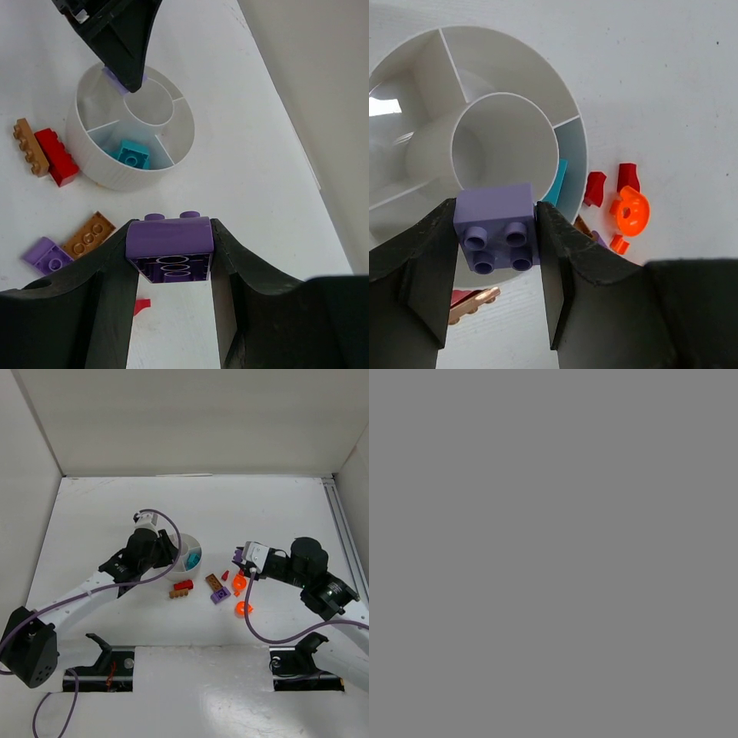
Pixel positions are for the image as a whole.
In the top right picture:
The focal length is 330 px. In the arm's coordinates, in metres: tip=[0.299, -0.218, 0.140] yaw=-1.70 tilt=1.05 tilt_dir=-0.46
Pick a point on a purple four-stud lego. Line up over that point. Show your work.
Purple four-stud lego: at (495, 234)
Going straight down, the gripper lands at: (497, 206)
Error right in the image ≈ -0.008 m
Error up in the image ≈ -0.011 m
Image right, in the arm's axes = (cos(yaw), sin(yaw)) = (cos(-1.70), sin(-1.70)) = (-0.129, -0.992)
Image up, in the arm's axes = (-sin(yaw), cos(yaw)) = (0.992, -0.129)
Move = error right × image right + error up × image up = -0.008 × (-0.129, -0.992) + (-0.011) × (0.992, -0.129) = (-0.010, 0.009) m
Target = tip + move = (0.299, -0.218) + (-0.010, 0.009) = (0.289, -0.209) m
Distance to move = √((-0.010)² + 0.009²) = 0.013 m
Lined up before the move (within 0.02 m)? 0.013 < 0.02, so yes
